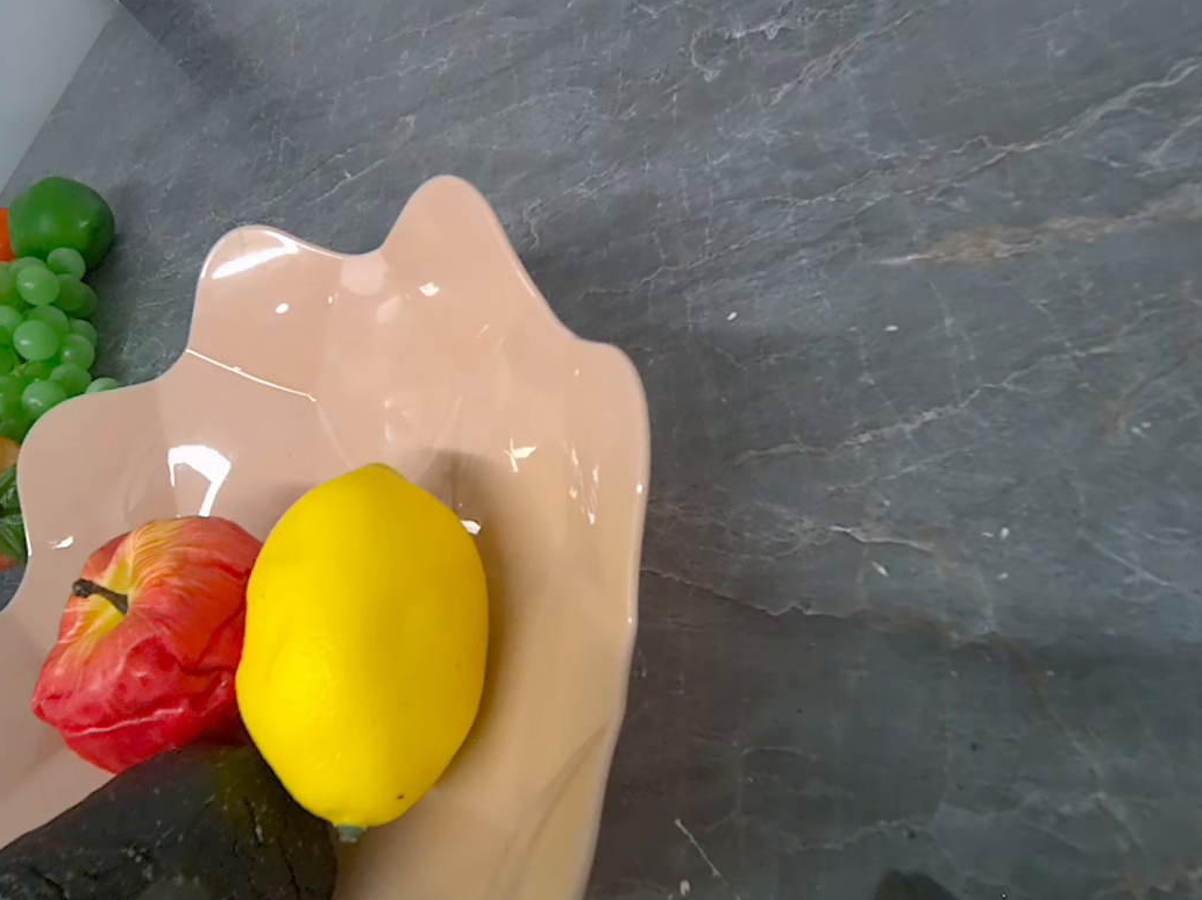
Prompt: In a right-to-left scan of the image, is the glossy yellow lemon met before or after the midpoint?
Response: After.

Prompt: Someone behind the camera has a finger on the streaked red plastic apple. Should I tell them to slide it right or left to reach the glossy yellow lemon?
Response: Right.

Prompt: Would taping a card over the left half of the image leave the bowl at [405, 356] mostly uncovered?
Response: No.

